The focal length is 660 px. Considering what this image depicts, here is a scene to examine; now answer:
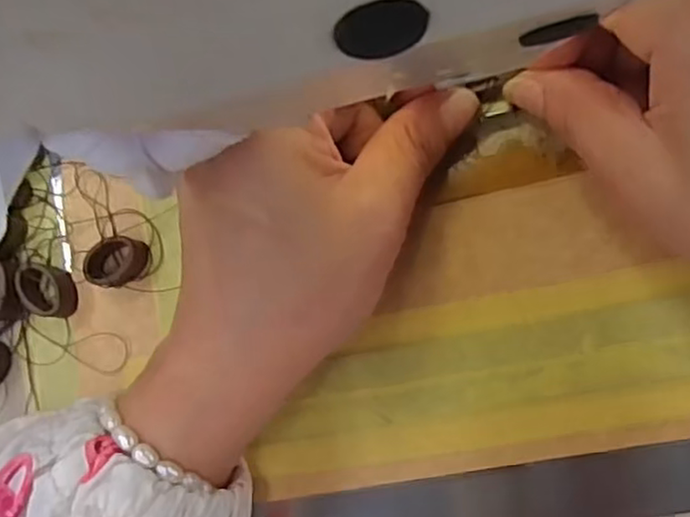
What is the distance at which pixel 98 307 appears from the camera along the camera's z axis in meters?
0.235

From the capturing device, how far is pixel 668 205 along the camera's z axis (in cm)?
15.8

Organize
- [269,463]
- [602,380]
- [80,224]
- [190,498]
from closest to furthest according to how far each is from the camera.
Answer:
[190,498]
[602,380]
[269,463]
[80,224]

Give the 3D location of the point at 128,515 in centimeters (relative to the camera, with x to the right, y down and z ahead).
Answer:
(-5.3, 6.4, 15.9)

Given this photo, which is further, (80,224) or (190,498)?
(80,224)

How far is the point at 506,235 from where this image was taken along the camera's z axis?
209 mm

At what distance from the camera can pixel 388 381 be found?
8.09 inches

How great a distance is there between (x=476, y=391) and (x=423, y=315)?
0.029 metres

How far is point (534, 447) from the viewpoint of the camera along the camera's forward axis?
0.194 meters

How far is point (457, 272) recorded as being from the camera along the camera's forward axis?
8.26 inches

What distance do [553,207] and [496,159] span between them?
24 mm

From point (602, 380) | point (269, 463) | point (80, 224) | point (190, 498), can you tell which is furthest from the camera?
point (80, 224)

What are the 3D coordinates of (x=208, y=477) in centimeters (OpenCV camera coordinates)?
(-3.7, 6.1, 17.7)

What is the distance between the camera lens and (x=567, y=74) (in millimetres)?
187

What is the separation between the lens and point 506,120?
21.3 centimetres

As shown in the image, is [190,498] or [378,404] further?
[378,404]

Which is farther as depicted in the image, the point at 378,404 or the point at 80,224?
the point at 80,224

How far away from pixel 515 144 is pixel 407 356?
7.5 centimetres

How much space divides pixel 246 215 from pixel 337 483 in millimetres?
95

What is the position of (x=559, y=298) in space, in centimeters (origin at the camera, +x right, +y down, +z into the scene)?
(6.7, 1.3, 20.1)

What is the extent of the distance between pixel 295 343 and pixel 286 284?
0.051 ft

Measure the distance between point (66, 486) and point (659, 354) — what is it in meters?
0.167

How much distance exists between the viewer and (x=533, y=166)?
0.209 metres
